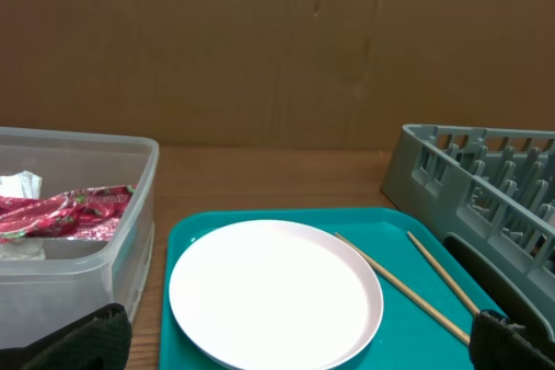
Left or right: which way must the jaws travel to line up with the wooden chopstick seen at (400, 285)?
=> For alignment with the wooden chopstick seen at (400, 285), the direction of travel is right.
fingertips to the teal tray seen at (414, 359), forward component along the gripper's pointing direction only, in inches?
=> The fingertips would draw even with the teal tray seen at (414, 359) after a forward move of 5 inches.
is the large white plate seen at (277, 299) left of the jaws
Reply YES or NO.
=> YES.
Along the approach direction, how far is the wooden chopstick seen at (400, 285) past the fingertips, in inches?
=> Measured along the approach axis, the fingertips are short of the wooden chopstick seen at (400, 285) by 8 inches.
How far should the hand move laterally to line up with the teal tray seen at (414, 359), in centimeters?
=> The lateral shift required before the jaws line up with the teal tray seen at (414, 359) is 9 centimeters to the right.
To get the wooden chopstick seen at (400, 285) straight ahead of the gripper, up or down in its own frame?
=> For pointing at the wooden chopstick seen at (400, 285), the required vertical shift in the gripper's own frame is down.
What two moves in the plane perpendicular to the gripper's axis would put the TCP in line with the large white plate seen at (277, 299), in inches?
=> To center the large white plate seen at (277, 299) on the tool axis, the gripper moves 1 inch to the left and 6 inches down.
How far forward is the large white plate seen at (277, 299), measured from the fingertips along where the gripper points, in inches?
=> The remaining forward travel before the fingers are even with the large white plate seen at (277, 299) is 7 inches.
